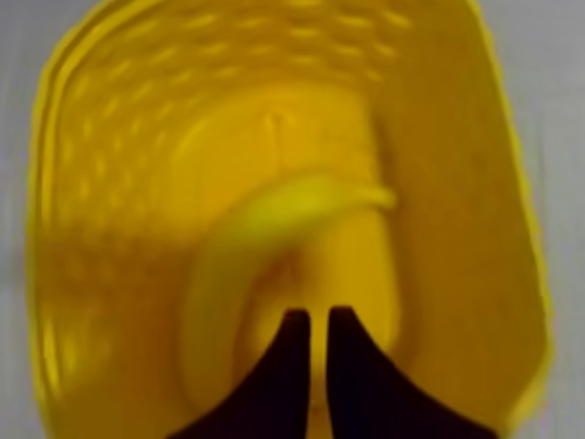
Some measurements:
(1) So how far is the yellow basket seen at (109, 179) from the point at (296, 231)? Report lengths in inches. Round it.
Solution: Approximately 4 in.
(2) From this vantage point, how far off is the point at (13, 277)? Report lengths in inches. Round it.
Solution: Approximately 11 in.
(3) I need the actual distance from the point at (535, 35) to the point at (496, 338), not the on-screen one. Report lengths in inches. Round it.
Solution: Approximately 9 in.
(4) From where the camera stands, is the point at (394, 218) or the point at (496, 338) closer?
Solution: The point at (496, 338).
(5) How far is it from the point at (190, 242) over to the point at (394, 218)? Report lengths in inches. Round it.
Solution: Approximately 4 in.
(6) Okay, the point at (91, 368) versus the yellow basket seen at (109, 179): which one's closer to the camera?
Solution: The point at (91, 368).
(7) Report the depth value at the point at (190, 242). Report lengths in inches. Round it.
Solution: Approximately 11 in.
